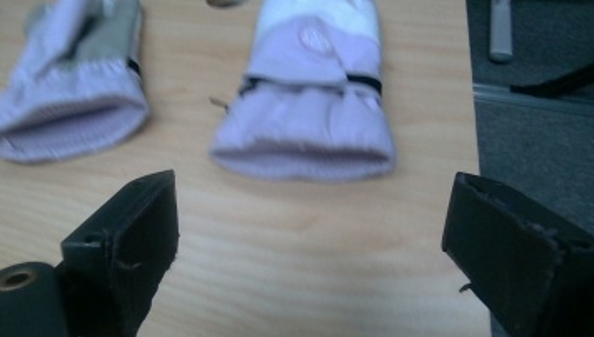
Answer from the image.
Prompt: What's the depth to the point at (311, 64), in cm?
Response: 25.8 centimetres

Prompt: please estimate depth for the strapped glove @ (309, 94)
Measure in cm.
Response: 23.7 centimetres

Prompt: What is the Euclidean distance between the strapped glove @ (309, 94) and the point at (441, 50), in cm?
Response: 15.9 centimetres

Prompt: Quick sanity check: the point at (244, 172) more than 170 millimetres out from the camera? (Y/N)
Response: Y

